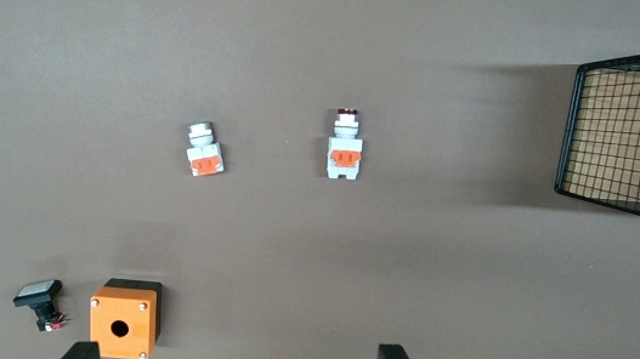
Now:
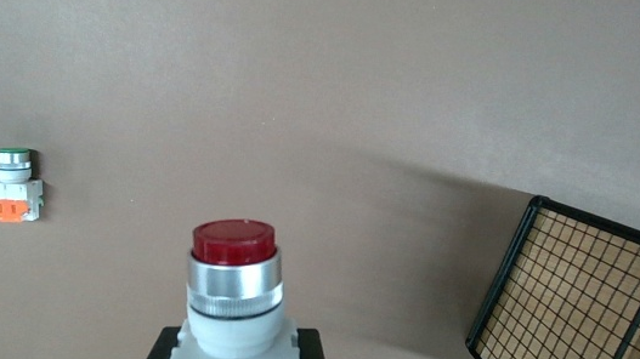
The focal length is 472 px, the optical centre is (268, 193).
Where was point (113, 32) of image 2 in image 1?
[251, 23]
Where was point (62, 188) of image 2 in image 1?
[234, 144]
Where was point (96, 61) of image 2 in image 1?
[242, 46]
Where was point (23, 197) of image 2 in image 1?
[215, 152]
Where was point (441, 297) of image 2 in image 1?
[528, 159]
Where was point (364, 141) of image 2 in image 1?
[445, 56]
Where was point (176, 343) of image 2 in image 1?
on the gripper
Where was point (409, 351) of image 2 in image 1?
[513, 205]
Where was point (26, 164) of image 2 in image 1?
[209, 131]
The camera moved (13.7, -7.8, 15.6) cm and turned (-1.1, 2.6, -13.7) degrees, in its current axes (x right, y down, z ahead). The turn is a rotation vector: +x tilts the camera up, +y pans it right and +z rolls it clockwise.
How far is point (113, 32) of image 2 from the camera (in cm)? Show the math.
Match in image 1: (251, 23)
Lens distortion: small
Without the rotation = (251, 23) rotated by (1.1, -2.6, 13.7) degrees = (272, 11)
Parallax in x = 272 − 113 = 159 px
Pixels from centre = 272 − 268 = 4 px
Depth = (focal length × move right − pixels from centre × move ahead) ÷ parallax = (472 × 13.7 − 4 × 15.6) ÷ 159 = (6466.4 − 62.4) ÷ 159 = 6404 ÷ 159 = 40.3 cm
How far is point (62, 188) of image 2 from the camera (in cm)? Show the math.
Match in image 1: (234, 144)
Lens distortion: small
Without the rotation = (234, 144) rotated by (1.1, -2.6, 13.7) degrees = (226, 125)
Parallax in x = 226 − 62 = 164 px
Pixels from centre = 226 − 268 = -42 px
Depth = (focal length × move right − pixels from centre × move ahead) ÷ parallax = (472 × 13.7 − (-42) × 15.6) ÷ 164 = (6466.4 − (-655.2)) ÷ 164 = 7121.6 ÷ 164 = 43.4 cm
